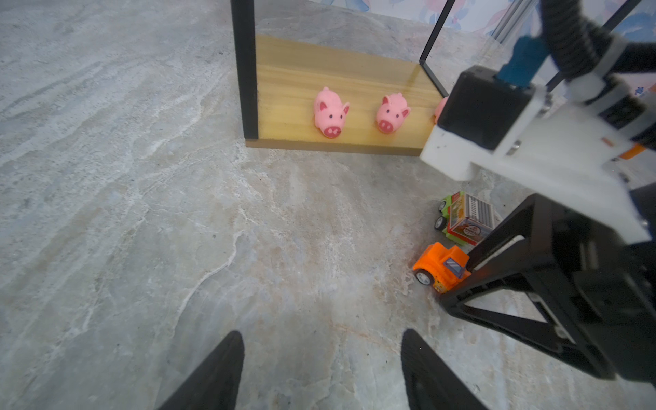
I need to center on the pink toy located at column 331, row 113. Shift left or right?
Right

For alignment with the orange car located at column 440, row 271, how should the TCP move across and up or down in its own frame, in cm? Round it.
9 centimetres right, 3 centimetres down

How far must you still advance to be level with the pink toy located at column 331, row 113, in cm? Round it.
18 centimetres

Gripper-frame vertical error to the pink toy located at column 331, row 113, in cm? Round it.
7 centimetres up

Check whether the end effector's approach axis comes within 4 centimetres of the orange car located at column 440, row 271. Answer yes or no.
No

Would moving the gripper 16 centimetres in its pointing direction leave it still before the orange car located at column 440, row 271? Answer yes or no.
No

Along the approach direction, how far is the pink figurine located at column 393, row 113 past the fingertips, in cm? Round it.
20 centimetres

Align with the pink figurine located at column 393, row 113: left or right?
Right

